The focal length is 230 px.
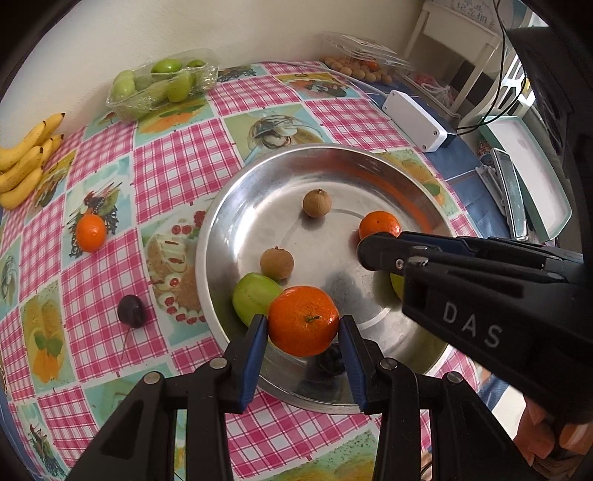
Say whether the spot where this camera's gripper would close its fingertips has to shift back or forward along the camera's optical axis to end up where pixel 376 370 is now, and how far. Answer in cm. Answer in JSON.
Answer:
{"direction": "back", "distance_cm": 5.9}

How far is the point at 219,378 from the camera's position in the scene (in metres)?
0.067

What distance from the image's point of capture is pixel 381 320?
0.184m

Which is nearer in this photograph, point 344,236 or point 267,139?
point 344,236

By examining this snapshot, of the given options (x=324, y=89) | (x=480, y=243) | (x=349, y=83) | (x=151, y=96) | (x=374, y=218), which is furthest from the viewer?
(x=349, y=83)

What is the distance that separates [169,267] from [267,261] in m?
0.089

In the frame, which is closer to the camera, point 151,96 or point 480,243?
point 480,243

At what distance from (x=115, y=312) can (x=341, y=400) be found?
0.656 ft

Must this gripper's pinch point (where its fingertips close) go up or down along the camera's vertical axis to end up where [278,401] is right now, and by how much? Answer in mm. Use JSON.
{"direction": "down", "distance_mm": 73}

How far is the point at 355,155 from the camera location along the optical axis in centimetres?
20.8

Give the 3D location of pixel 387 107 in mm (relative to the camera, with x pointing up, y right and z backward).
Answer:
(257, 145, -298)

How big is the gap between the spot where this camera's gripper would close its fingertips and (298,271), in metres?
0.063

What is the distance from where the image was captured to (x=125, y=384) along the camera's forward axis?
12.9 centimetres

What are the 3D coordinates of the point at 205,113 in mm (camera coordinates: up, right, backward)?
(200, -128, -242)

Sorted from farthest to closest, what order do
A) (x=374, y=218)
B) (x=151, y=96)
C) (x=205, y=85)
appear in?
(x=205, y=85) > (x=151, y=96) > (x=374, y=218)

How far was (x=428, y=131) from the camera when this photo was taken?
256 millimetres

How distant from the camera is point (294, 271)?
7.40 inches

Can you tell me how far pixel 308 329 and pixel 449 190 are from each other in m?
0.287

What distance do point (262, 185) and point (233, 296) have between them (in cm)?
10.3

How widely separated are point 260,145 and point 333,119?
119 millimetres

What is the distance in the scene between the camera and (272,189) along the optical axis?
20.2cm

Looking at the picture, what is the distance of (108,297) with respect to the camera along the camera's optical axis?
0.152 metres

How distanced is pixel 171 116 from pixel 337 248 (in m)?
0.292

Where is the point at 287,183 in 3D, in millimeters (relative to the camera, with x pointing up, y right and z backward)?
(74, -13, -207)

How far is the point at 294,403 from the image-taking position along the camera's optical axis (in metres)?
0.122

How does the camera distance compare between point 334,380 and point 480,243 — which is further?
point 334,380

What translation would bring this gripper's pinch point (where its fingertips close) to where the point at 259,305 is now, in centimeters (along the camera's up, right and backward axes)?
(0.6, -2.6, -1.2)
